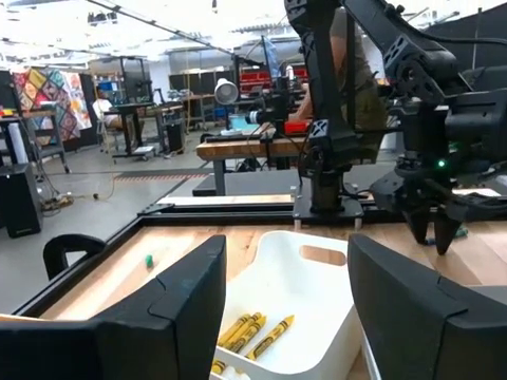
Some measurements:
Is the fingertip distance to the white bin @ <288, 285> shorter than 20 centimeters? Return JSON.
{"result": false}
